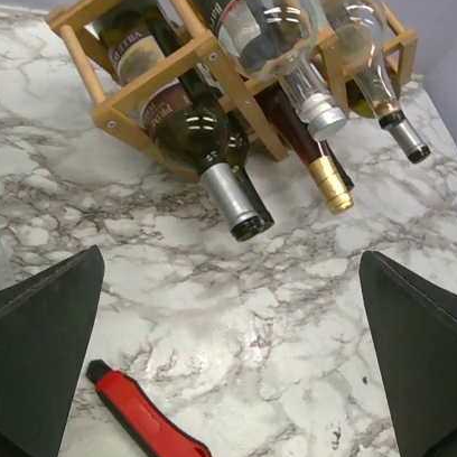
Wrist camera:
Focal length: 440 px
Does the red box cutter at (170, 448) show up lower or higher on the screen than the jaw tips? lower
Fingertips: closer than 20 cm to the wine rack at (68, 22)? nope
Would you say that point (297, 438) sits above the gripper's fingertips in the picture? nope
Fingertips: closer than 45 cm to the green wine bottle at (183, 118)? yep
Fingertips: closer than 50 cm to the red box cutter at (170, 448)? yep
